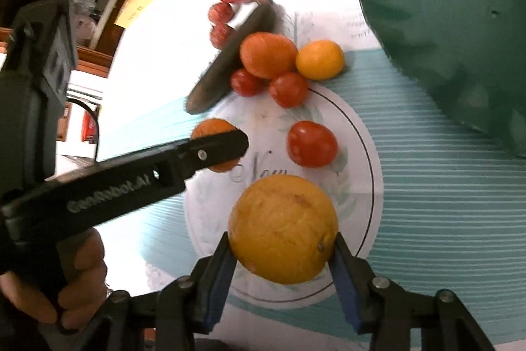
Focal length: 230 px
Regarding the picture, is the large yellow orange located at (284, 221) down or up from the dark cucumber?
down

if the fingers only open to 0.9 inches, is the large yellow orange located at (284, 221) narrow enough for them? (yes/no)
no

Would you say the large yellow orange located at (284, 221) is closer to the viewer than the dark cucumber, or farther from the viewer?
closer

